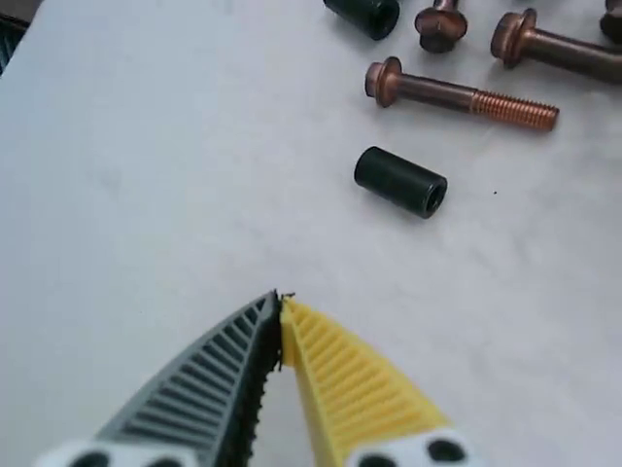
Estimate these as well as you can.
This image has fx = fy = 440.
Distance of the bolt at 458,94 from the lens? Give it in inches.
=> The camera is 7.0 inches from the bolt at 458,94.
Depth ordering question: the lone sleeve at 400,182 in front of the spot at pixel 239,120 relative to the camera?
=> Yes
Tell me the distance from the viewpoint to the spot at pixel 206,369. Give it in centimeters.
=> Depth: 10.0 centimeters.
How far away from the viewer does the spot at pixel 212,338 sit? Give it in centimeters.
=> Depth: 11.0 centimeters.
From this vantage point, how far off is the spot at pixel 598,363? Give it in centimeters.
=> About 14.4 centimeters.
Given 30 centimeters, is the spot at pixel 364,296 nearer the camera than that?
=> Yes
